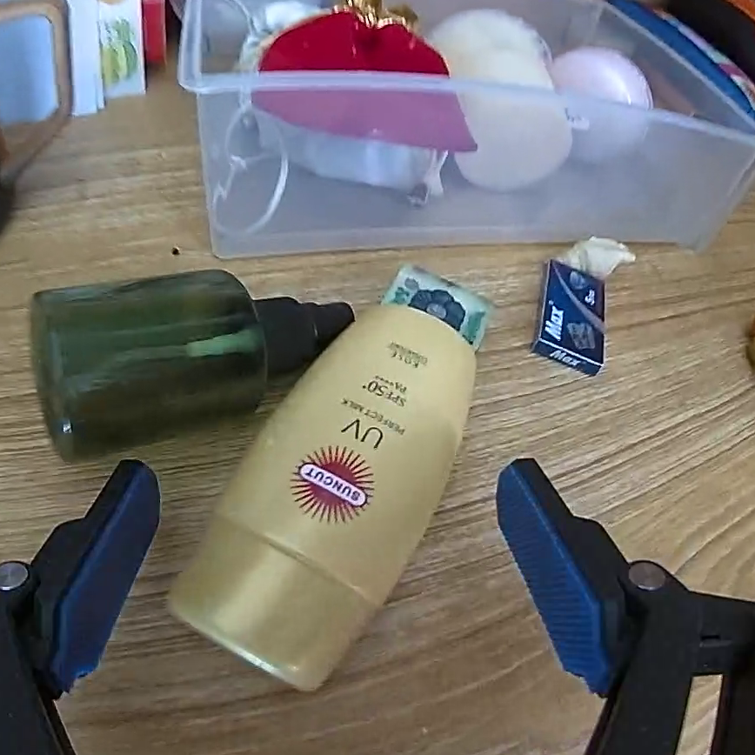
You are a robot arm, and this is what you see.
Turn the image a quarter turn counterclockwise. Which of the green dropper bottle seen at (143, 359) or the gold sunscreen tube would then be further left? the green dropper bottle
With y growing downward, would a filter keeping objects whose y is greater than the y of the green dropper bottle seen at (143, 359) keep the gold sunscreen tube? yes
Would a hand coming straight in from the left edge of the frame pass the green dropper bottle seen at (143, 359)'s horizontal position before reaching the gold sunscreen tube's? yes
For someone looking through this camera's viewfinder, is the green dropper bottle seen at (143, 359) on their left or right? left
